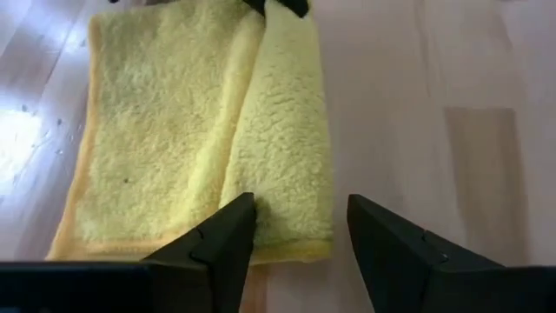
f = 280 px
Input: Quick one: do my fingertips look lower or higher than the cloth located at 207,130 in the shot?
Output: Lower.
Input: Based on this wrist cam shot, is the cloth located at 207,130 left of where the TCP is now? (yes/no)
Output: Yes.
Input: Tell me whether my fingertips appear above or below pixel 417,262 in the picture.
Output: Above.
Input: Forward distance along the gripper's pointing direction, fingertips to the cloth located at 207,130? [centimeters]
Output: Approximately 3.8 cm.
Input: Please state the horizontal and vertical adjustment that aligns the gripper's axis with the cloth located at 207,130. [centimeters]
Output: Left: 4.6 cm, then up: 2.1 cm.
